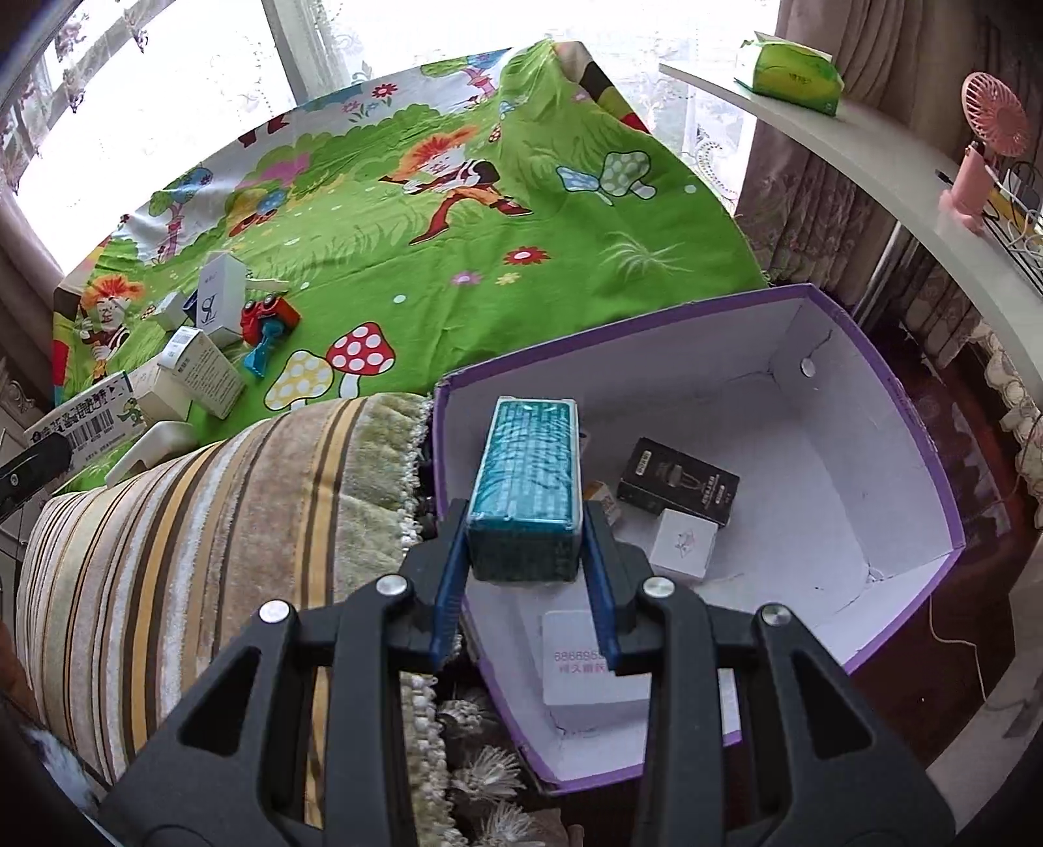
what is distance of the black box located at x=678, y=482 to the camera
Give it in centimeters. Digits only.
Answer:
26.2
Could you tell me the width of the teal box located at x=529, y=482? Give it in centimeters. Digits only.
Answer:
3.0
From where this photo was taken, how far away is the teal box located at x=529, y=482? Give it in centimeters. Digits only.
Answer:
11.4
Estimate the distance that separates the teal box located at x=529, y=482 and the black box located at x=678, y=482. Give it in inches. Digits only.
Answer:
7.3
